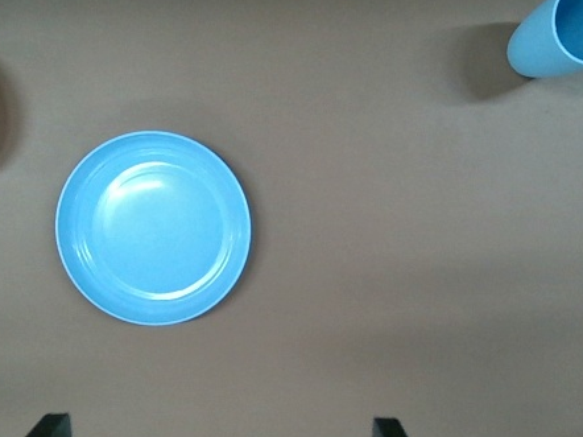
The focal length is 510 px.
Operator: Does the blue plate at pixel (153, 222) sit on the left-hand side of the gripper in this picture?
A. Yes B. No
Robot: A.
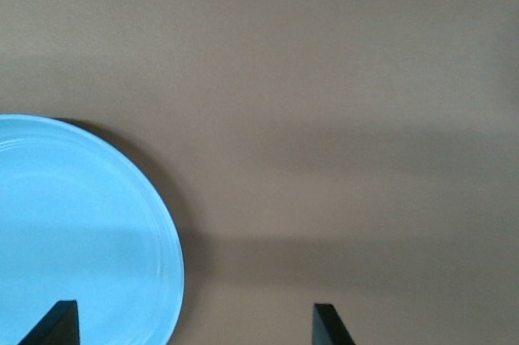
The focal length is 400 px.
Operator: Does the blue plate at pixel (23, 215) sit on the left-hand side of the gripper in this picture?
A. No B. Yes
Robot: B.
